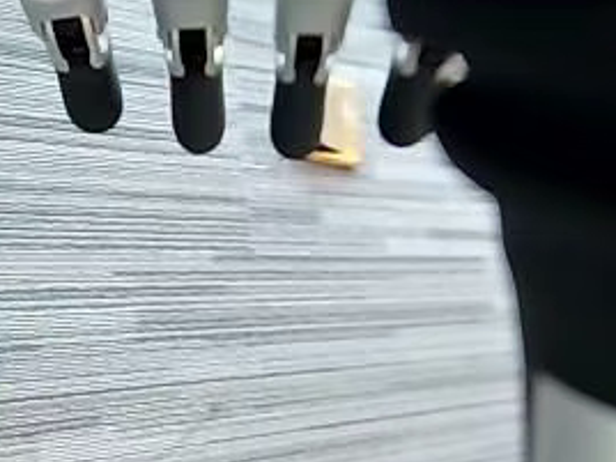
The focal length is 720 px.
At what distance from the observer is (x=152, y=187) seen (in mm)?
712

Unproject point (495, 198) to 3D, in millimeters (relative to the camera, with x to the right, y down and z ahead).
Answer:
(17, -3, 64)

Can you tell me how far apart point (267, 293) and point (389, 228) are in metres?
0.192

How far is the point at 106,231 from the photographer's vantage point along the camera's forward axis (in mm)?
679

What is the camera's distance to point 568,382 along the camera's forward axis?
6.4cm

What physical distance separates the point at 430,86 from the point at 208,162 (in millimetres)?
637

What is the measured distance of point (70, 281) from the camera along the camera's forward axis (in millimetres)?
652

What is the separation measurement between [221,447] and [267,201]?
26.3 cm

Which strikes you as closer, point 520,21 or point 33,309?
point 520,21

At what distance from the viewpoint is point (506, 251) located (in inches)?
2.65

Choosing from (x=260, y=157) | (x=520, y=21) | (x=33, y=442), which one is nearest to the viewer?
(x=520, y=21)

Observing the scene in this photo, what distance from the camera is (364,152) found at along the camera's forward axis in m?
0.870

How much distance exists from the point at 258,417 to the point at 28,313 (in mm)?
252

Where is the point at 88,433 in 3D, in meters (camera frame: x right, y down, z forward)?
(-0.198, 0.183, 0.639)

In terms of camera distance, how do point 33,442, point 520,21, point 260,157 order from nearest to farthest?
point 520,21, point 33,442, point 260,157

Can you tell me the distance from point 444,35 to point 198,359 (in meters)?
0.673

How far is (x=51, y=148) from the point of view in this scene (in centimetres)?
66.3

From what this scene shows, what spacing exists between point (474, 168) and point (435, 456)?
84.9 cm

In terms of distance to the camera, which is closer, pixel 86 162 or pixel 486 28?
pixel 486 28

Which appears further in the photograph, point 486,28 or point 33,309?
point 33,309

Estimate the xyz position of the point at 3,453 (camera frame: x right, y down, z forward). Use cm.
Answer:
(-25.7, 18.8, 59.8)

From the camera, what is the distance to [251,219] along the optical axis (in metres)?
0.769

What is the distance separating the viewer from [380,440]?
2.673 ft
